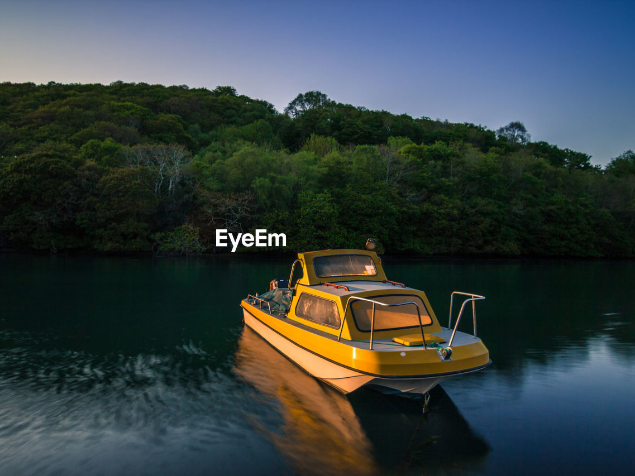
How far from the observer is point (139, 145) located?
4890cm

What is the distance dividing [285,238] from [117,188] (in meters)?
18.1

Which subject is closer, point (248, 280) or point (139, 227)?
point (248, 280)

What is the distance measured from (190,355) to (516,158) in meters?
69.3

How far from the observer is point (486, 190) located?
61638 millimetres

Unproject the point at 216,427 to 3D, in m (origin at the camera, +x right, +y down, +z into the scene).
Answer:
(-1.67, 3.16, 7.09)

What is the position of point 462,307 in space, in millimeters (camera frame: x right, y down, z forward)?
(2498, 1193, 7465)

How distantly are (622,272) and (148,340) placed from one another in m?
43.1

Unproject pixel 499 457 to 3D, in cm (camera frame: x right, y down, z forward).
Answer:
(269, 325, 643)

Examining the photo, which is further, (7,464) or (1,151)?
(1,151)

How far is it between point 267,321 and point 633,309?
1760 centimetres

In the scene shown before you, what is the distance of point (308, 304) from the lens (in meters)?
9.98

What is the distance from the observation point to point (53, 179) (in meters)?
44.5

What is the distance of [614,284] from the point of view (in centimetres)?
2922

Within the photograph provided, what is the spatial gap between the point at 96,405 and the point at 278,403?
3.33m

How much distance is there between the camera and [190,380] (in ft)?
30.3

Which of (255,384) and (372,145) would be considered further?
(372,145)

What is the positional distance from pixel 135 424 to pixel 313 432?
2.96 metres

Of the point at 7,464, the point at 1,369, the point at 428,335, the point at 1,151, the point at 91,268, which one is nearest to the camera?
the point at 7,464

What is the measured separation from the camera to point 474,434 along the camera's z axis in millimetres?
7048

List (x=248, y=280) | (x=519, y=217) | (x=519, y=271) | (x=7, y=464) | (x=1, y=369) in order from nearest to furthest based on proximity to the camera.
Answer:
(x=7, y=464) → (x=1, y=369) → (x=248, y=280) → (x=519, y=271) → (x=519, y=217)

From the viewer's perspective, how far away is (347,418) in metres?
7.51

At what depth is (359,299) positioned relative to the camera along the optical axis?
854 cm
